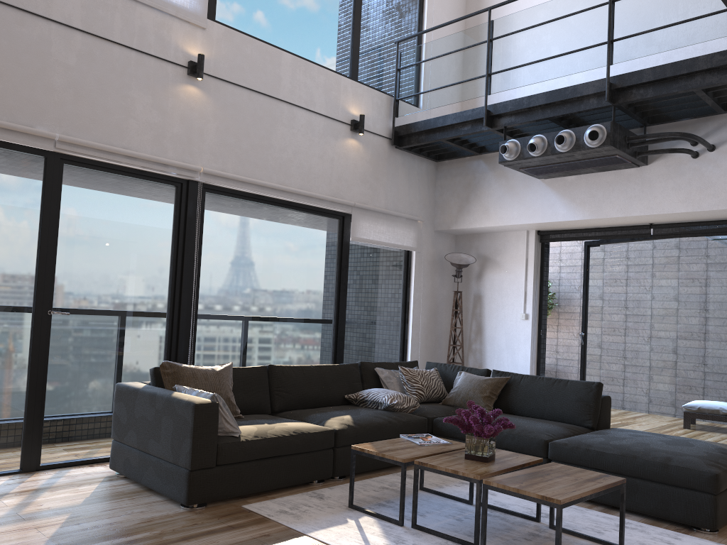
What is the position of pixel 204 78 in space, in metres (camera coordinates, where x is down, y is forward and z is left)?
(-1.55, 4.80, 1.22)

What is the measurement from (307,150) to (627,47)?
2.66 m

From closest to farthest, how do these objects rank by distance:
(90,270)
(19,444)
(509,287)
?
(19,444) < (90,270) < (509,287)

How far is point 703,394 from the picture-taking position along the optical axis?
5620mm

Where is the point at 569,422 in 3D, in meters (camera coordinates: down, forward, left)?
(1.05, 4.72, -1.55)

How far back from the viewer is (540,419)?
4902 millimetres

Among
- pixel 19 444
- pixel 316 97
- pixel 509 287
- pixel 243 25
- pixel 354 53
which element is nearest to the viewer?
pixel 19 444

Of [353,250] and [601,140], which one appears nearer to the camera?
[601,140]

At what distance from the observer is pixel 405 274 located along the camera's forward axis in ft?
21.6

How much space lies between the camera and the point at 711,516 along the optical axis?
3412 mm

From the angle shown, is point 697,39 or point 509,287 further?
point 509,287

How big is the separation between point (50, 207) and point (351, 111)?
2.88 meters

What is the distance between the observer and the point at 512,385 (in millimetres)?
5142

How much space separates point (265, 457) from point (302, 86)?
3.27 metres

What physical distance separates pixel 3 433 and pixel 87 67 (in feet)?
7.92

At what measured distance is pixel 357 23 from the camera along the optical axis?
19.8 ft

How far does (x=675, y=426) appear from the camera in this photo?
583cm

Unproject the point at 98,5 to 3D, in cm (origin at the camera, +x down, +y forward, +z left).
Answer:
(-186, 423, 178)

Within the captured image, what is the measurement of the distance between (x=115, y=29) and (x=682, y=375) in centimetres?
552

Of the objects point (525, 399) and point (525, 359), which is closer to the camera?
point (525, 399)

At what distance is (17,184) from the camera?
3.93 metres

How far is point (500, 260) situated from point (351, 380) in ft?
7.77

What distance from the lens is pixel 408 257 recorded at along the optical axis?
21.6 ft
